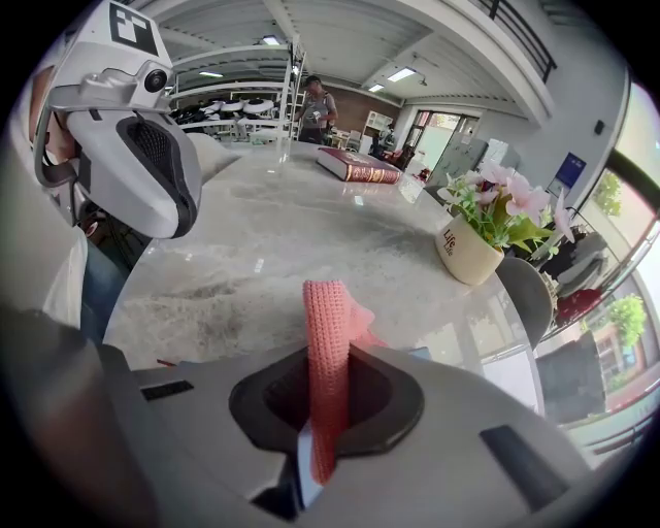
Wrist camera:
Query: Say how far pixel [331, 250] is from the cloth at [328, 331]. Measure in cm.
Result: Approximately 13.5 centimeters
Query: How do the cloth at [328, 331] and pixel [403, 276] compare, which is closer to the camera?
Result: The cloth at [328, 331]
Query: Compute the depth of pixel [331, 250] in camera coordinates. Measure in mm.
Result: Approximately 200 millimeters
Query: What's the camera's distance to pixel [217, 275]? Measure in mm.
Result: Approximately 138 millimeters
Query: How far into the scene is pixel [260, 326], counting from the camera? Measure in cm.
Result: Approximately 12.0 centimeters
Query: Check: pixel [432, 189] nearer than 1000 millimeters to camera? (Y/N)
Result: Y
